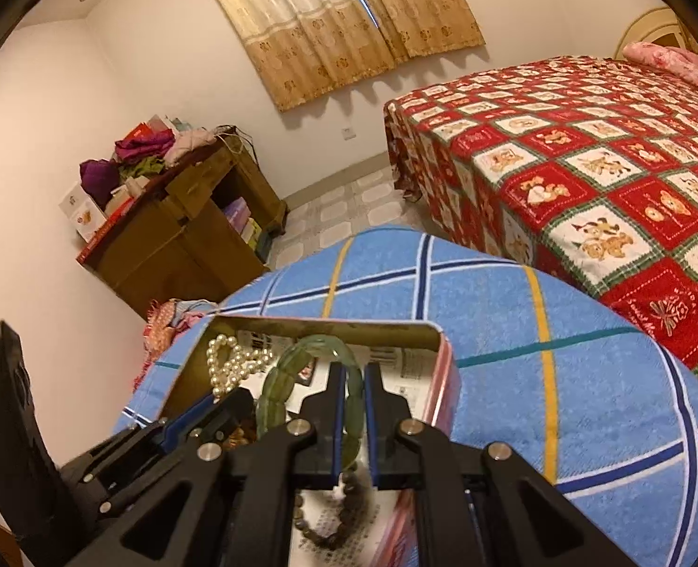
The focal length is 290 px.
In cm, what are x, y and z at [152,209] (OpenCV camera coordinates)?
(-71.5, -28.0, 84.8)

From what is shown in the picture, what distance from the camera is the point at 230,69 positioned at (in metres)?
1.409

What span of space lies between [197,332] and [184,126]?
1.917 m

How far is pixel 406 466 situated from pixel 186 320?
3.881ft

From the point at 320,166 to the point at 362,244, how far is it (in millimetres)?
1923

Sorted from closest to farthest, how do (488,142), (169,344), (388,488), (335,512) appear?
1. (388,488)
2. (335,512)
3. (488,142)
4. (169,344)

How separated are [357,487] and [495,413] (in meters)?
0.084

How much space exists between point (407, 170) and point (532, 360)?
4.106 ft

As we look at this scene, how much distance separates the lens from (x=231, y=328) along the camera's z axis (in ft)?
0.790

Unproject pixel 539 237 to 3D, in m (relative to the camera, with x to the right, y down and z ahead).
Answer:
(0.188, -0.048, 0.237)

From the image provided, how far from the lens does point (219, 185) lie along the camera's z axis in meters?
1.535

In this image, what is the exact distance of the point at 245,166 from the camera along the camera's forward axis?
1.641m

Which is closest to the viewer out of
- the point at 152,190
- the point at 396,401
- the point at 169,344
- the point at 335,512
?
the point at 396,401

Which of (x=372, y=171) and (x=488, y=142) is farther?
(x=372, y=171)

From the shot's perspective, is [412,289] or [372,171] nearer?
[412,289]

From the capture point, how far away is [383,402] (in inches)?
3.59

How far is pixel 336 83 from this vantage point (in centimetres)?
153.0

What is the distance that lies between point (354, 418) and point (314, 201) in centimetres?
210.7

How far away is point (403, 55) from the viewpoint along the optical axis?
54.67 inches

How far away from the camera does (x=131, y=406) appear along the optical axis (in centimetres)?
26.8

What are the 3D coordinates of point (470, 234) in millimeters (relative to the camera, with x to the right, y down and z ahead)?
(258, -108, 573)

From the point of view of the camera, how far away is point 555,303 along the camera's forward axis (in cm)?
14.4

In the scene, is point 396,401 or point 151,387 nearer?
point 396,401
